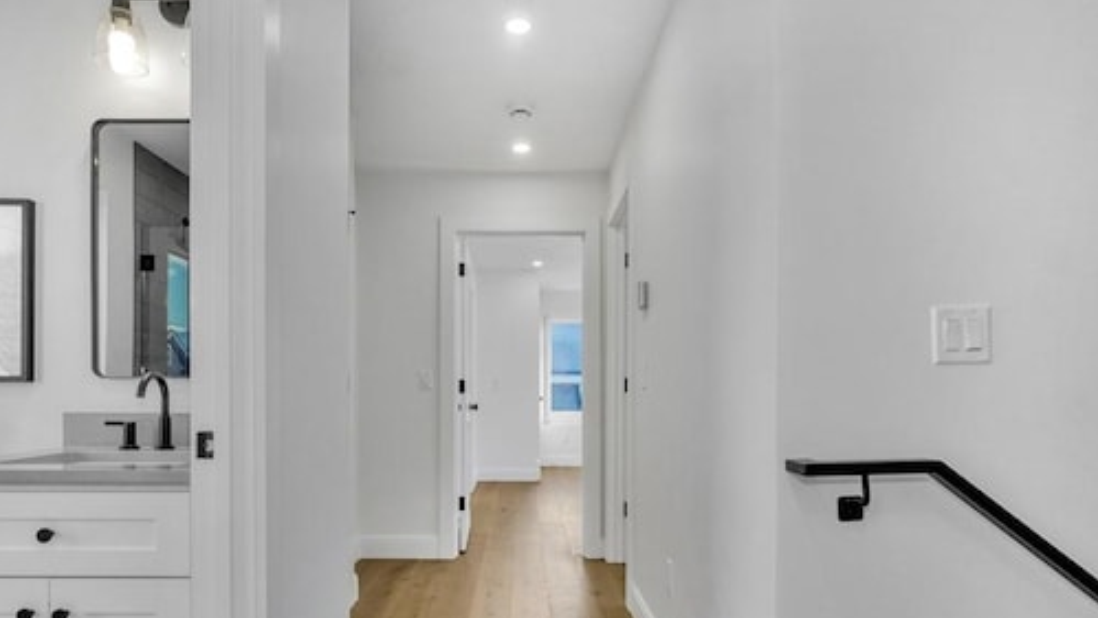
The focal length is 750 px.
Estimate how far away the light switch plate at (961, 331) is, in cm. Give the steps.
Edges: (930, 334), (991, 334)
Real span ≈ 12.1 cm
Apparent span = 991 - 930 = 61 px
Distance = focal length * real span / apparent span = 750 * 12.1 / 61 = 148.8 cm
